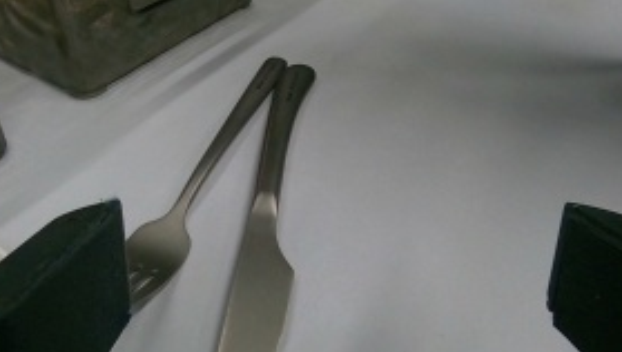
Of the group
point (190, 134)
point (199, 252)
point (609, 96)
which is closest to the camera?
point (199, 252)

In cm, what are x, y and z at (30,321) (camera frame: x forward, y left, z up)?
(6.0, 3.6, -1.9)

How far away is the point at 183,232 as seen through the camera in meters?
0.184

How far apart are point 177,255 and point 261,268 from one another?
3.2cm

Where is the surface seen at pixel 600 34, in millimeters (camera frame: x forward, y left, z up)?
(372, -218, 106)

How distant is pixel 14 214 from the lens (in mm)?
180

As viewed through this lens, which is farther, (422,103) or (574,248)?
(422,103)

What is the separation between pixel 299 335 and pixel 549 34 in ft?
1.015

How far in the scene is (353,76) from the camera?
28.3cm

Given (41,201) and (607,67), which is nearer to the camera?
(41,201)

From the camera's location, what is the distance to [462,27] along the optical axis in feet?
1.149

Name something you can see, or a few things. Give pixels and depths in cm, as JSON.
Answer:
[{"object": "steel table knife", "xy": [255, 292], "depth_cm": 16.9}, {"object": "steel fork", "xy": [203, 177], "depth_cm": 20.7}]

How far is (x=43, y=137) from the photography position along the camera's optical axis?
21.3 centimetres

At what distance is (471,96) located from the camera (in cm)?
28.6

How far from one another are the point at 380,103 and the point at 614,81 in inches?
6.72

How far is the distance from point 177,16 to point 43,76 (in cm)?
7.6

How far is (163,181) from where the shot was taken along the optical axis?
0.204m

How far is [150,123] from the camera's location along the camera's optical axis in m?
0.229
